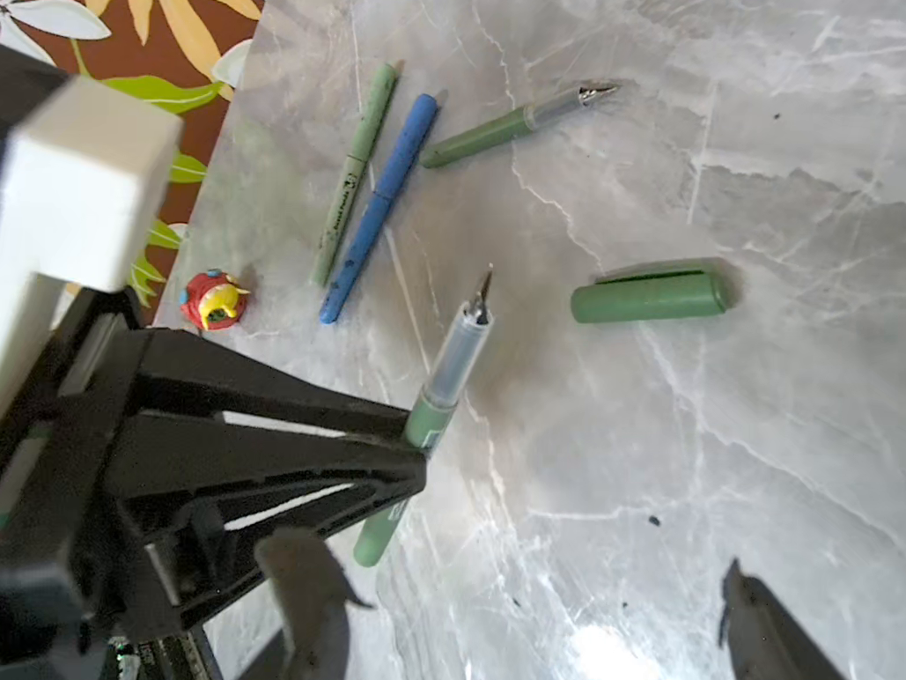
Question: To grab the dark green pen cap seen at <658, 290>, should the operator jog the gripper to the right or left, as seen in the camera image?
Answer: right

Question: Which of the gripper's sides, left or right, faces the dark green pen cap seen at <658, 290> from the wrist camera's view?
Answer: right

